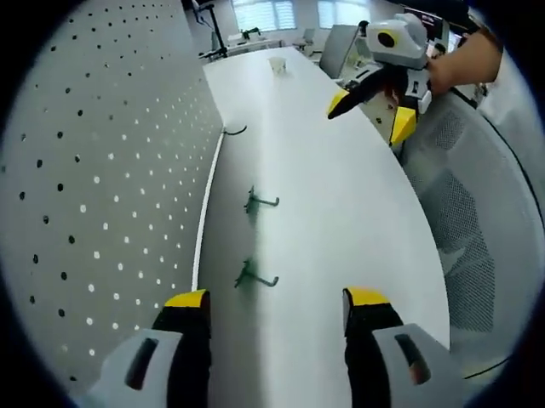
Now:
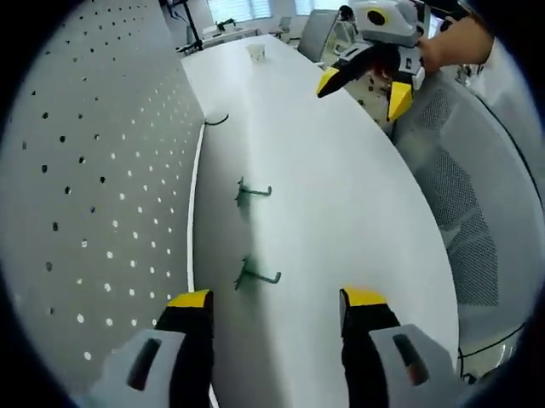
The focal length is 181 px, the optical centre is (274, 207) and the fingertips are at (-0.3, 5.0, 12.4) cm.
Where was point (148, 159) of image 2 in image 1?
[167, 163]
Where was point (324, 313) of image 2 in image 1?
[323, 316]
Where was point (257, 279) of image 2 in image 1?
[256, 281]
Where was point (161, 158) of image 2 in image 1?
[180, 162]
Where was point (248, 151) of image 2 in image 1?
[261, 161]
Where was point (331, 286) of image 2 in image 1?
[328, 293]
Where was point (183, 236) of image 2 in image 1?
[192, 247]
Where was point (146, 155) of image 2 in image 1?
[166, 158]
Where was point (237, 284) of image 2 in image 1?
[237, 283]
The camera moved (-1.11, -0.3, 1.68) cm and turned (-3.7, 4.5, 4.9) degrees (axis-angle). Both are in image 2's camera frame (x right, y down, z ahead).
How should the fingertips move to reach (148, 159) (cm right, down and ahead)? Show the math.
In image 1: (167, 163)
Lens distortion: too large to triangulate
Estimated depth ≈ 15.6 cm
Right of the camera ≈ -13.7 cm
Down from the camera ≈ -5.2 cm
Offset = (right, down, depth) − fingertips = (-13.7, -5.2, 15.6) − (-0.3, 5.0, 12.4) = (-13.4, -10.2, 3.2) cm
Between the fingers? no
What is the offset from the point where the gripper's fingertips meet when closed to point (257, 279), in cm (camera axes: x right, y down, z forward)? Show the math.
In image 1: (256, 281)
Lens distortion: small
With the camera's turn undone = (256, 281) rotated by (3.7, -4.5, -4.9) degrees = (248, 270)
Shift in x = 248 − 257 = -9 px, too small to triangulate
Estimated depth ≈ 19.4 cm
Right of the camera ≈ -2.0 cm
Down from the camera ≈ 8.3 cm
Offset = (right, down, depth) − fingertips = (-2.0, 8.3, 19.4) − (-0.3, 5.0, 12.4) = (-1.7, 3.3, 7.0) cm
Between the fingers? no
